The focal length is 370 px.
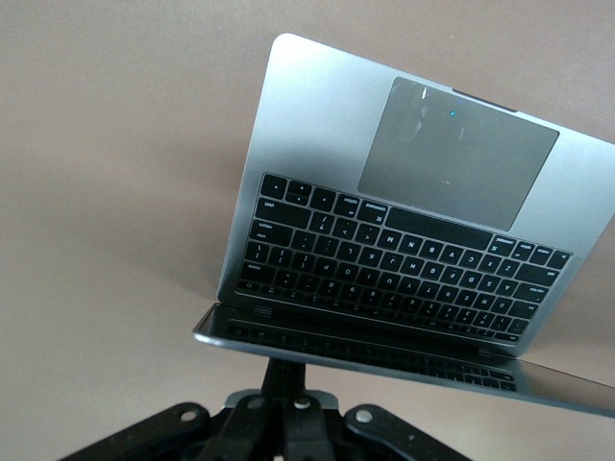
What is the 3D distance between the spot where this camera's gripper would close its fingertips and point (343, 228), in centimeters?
14.9

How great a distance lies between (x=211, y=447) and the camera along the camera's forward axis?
3.55 inches

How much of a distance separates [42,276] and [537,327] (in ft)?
1.443

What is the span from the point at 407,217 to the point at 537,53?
0.144 metres

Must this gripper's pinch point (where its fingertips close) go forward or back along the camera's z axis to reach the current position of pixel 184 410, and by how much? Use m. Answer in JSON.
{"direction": "back", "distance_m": 0.055}

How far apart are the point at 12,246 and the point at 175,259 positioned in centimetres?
12.2

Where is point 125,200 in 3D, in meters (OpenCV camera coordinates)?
(-0.138, -0.026, 0.276)

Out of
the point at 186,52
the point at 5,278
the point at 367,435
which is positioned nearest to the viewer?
the point at 367,435

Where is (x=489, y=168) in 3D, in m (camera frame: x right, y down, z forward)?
(0.137, -0.051, 0.283)

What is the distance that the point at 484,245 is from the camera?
1.016ft

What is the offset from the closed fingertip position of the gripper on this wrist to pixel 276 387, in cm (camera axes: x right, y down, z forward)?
(-0.2, -0.8, -3.3)

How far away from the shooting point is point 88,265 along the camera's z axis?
29.5cm

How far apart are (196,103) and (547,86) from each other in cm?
25.0

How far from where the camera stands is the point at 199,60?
0.242 metres

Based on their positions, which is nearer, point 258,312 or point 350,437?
point 350,437

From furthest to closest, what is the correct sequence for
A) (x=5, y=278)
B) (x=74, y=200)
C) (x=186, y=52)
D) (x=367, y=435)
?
(x=5, y=278) > (x=74, y=200) > (x=186, y=52) > (x=367, y=435)

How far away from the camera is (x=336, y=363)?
0.237 m

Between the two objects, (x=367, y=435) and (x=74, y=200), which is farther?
(x=74, y=200)

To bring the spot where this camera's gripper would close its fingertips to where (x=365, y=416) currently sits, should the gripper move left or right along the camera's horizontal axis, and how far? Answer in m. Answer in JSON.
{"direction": "right", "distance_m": 0.026}

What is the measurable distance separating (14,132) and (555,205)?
407 mm

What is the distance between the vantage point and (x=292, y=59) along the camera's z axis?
243 mm

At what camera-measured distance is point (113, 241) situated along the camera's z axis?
0.946ft

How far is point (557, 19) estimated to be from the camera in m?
0.249

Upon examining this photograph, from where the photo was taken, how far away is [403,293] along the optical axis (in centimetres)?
32.2

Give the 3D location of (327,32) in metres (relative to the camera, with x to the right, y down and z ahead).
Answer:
(0.011, -0.132, 0.242)

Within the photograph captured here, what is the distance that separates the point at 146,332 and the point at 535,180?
0.348m

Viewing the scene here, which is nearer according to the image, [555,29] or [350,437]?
[350,437]
